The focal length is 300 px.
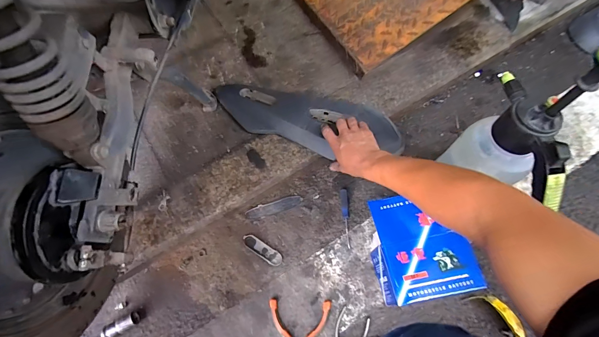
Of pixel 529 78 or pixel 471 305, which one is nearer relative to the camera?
pixel 471 305

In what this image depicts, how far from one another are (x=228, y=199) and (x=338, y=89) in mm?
363

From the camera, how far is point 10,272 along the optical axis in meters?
0.336

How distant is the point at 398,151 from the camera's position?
2.257 feet

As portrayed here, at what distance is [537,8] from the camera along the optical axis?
2.460 feet

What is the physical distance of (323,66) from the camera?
2.431 ft

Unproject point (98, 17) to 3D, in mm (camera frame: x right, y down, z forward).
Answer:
(-311, -234, 466)

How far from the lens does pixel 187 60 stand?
0.770 m

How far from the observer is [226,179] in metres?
0.651

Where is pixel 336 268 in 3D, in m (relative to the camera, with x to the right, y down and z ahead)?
(0.075, 0.205, 0.616)

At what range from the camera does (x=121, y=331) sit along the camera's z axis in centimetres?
56.2

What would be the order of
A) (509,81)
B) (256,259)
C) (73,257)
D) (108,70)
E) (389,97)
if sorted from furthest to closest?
1. (389,97)
2. (256,259)
3. (509,81)
4. (108,70)
5. (73,257)

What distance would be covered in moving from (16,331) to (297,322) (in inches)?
16.26

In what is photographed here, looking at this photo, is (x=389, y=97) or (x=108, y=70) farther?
(x=389, y=97)

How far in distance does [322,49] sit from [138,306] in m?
0.709

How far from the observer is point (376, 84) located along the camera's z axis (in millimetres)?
714

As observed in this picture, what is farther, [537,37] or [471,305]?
[537,37]

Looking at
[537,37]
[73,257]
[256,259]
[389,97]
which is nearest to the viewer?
[73,257]

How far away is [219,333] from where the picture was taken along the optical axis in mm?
575

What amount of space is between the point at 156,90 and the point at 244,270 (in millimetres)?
487

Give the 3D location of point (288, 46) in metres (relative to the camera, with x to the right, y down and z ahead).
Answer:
(-0.029, -0.310, 0.768)

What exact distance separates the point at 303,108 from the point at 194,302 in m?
0.467

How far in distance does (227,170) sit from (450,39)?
0.647 m
